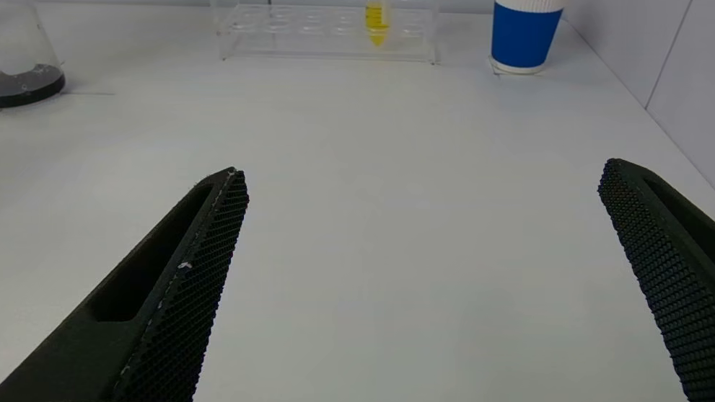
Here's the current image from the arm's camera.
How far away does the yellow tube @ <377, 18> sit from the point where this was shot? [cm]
49.1 cm

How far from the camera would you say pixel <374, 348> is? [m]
0.239 m

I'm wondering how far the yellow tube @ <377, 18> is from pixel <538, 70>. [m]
0.181 m

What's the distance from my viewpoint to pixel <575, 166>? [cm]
36.0 cm

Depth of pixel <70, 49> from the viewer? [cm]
54.1 cm

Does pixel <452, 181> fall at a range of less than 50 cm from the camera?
yes

